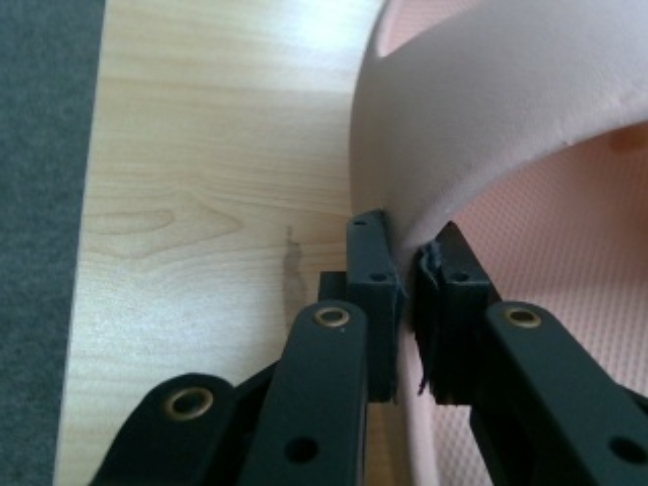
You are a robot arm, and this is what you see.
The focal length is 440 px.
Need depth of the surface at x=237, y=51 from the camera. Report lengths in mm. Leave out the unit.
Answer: 211
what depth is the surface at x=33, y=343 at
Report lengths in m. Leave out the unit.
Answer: 0.713
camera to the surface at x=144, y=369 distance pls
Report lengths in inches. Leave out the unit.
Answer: 5.8
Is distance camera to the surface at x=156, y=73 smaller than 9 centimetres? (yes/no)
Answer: no
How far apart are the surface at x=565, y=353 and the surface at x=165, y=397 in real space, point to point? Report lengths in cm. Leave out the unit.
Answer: 5.7
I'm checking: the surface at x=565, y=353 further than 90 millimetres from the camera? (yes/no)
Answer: no
